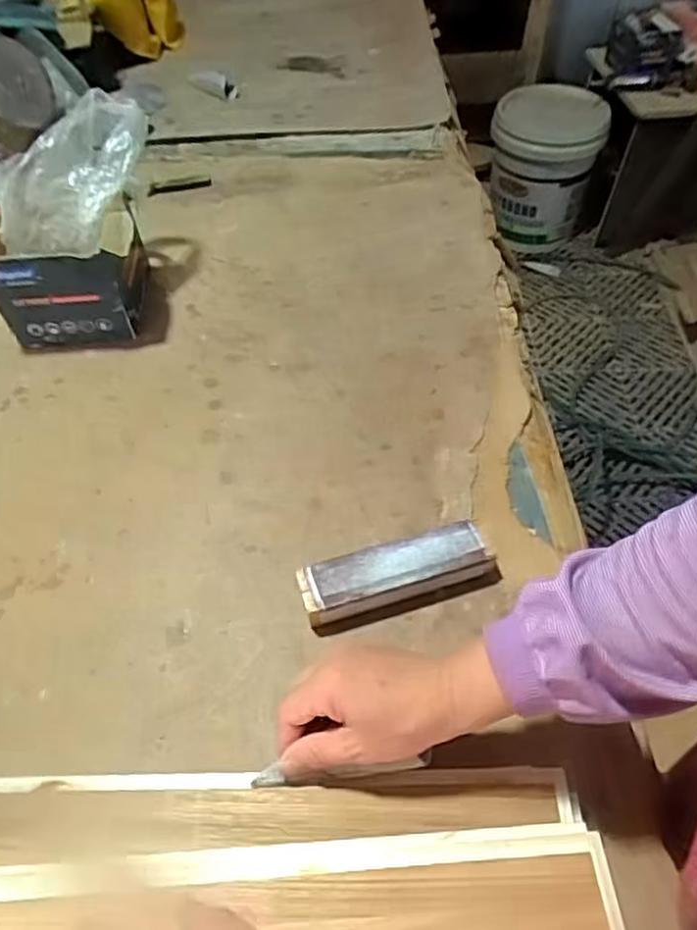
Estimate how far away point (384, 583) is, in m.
0.497
